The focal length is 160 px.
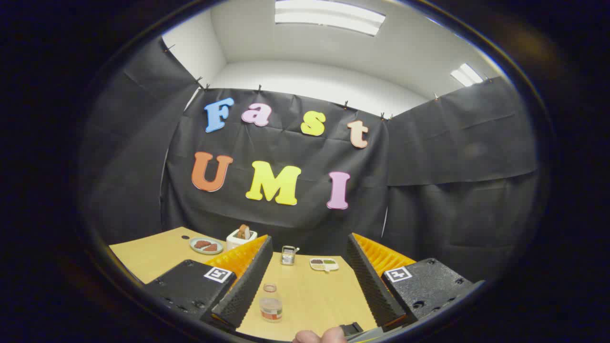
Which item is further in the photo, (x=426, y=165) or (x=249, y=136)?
(x=249, y=136)

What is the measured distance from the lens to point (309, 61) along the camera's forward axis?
149.3 centimetres

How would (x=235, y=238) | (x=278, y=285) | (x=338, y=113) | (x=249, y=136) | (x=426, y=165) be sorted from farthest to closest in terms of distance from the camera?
(x=338, y=113), (x=249, y=136), (x=426, y=165), (x=235, y=238), (x=278, y=285)

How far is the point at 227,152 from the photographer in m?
1.029

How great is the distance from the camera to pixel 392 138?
3.949 ft

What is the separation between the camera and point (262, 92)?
120.5cm

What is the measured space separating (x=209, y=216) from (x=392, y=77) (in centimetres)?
274.1

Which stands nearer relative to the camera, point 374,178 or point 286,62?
point 374,178

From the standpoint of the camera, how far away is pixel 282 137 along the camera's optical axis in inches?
44.23

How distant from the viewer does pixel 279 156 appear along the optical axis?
108.6 cm

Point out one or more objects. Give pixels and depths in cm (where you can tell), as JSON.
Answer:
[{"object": "rack", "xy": [288, 255], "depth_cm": 72.1}, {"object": "divided dish", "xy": [324, 264], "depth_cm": 72.6}, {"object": "bottle", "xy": [270, 303]}, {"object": "table", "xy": [314, 295]}]

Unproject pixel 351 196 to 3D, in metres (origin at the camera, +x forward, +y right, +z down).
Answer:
(1.089, 0.306, 0.160)

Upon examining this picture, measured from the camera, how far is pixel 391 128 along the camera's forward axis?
125.1 cm

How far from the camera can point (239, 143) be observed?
105.8 centimetres

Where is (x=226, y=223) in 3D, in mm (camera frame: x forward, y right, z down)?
(904, -560, 352)

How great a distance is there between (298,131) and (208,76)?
144.5cm

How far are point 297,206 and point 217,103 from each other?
1.274m

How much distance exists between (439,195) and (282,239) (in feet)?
3.448
